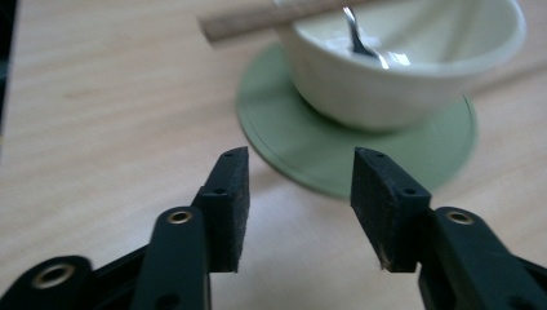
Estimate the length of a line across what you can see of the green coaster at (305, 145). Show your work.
Actual size ~ 14.2 cm
Edges: (238, 101), (462, 164)
Size in the image = sqrt((462 - 238)**2 + (164 - 101)**2) = 233 px
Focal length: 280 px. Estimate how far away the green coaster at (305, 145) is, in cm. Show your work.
Distance from the camera = focal length * actual size / size in the image = 280 * 14.2 / 233 = 17.1 cm
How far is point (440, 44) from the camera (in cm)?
17.4
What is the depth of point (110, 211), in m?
0.15
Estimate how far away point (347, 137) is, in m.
0.17
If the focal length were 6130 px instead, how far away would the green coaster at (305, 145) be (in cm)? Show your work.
Distance from the camera = focal length * actual size / size in the image = 6130 * 14.2 / 233 = 373.6 cm
